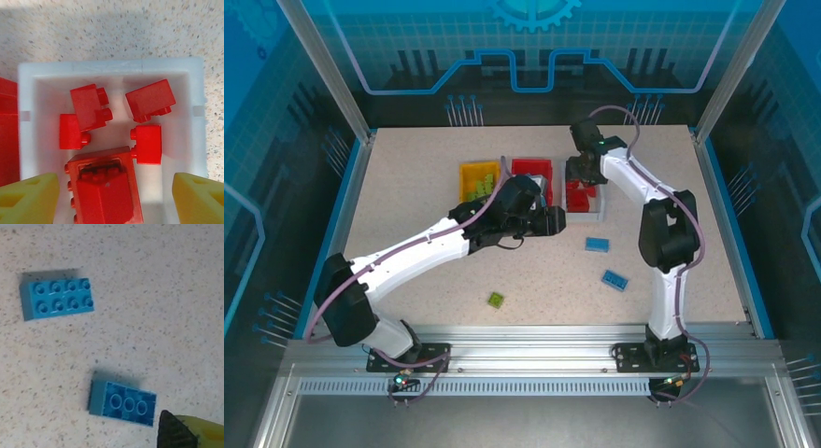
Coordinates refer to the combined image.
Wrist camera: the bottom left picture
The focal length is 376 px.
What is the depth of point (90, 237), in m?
0.381
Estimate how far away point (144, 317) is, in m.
0.402
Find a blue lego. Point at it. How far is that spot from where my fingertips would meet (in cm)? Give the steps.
Where the fingertips would meet: at (65, 434), depth ≈ 9.3 cm
Blue lego: at (57, 298), depth ≈ 32.5 cm
Forward = object depth − fingertip depth = 32.5 − 9.3 = 23.2 cm
Right of the fingertips ≈ -0.4 cm
Down from the fingertips ≈ -3.3 cm
Distance = √(forward² + right² + down²) = √(23.2² + (-0.4)² + (-3.3)²) = 23.4 cm
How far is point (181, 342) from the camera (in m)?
0.425
